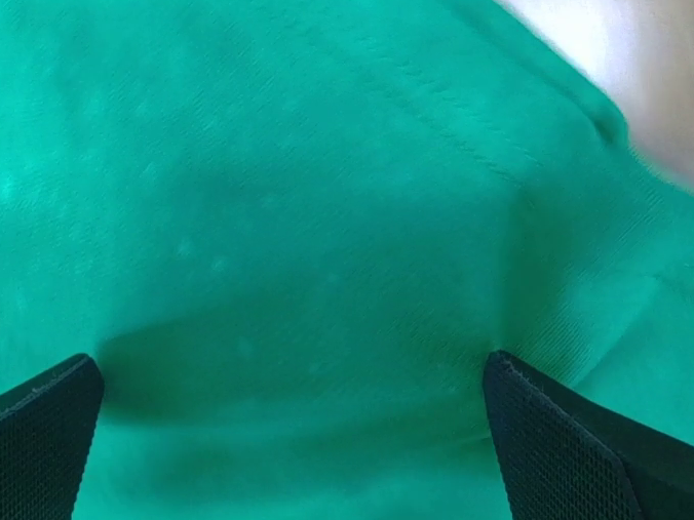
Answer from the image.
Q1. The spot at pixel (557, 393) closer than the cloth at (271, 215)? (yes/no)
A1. Yes.

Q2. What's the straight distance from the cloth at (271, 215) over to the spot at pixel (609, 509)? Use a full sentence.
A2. A string stretched from the cloth at (271, 215) to the spot at pixel (609, 509) would measure 0.086 m.

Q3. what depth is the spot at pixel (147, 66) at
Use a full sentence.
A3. Relative to the camera, the spot at pixel (147, 66) sits at a depth of 0.141 m.

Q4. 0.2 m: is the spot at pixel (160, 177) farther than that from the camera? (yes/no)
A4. No.

